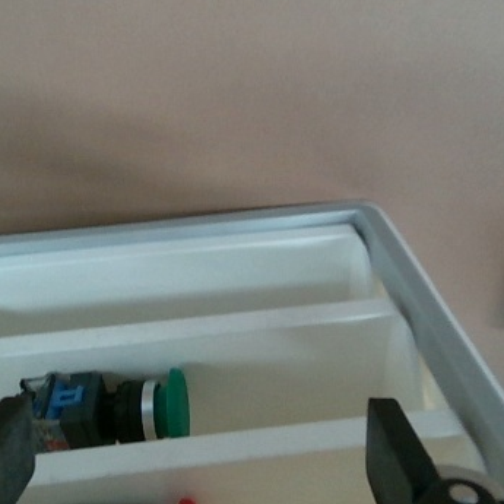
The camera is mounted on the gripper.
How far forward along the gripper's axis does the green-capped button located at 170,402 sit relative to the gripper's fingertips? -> about 3.3 inches
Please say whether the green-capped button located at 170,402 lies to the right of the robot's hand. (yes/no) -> no
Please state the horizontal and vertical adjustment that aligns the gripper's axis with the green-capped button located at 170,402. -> 0.7 inches left; 1.1 inches down
